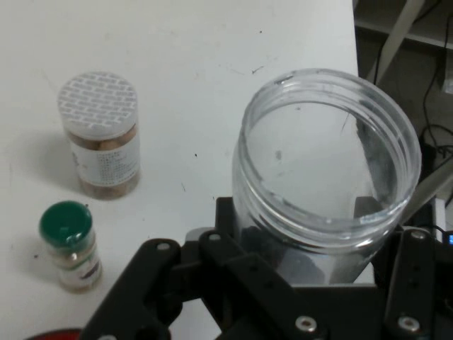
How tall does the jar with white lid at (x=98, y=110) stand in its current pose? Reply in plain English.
In this pose, the height of the jar with white lid at (x=98, y=110) is 11.8cm.
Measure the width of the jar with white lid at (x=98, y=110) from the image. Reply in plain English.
The physical width of the jar with white lid at (x=98, y=110) comes out to 5.8cm.
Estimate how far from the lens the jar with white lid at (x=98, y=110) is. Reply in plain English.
The range from the camera to the jar with white lid at (x=98, y=110) is 35.6cm.
